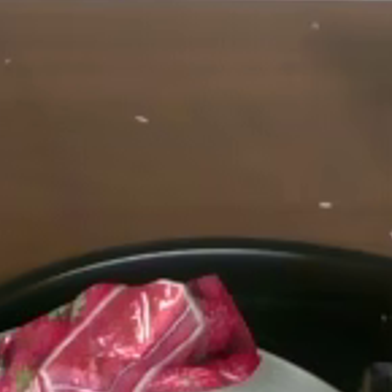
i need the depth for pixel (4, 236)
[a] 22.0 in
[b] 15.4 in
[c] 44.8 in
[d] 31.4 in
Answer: b
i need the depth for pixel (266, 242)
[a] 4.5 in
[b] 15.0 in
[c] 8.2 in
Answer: b
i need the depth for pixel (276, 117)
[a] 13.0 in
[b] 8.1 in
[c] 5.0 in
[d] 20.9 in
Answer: d
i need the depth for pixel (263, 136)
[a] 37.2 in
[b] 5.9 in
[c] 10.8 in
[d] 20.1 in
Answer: d
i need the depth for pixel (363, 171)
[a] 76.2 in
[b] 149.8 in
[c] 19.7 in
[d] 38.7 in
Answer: c
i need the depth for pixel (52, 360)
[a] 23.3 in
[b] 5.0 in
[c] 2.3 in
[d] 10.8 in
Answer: d
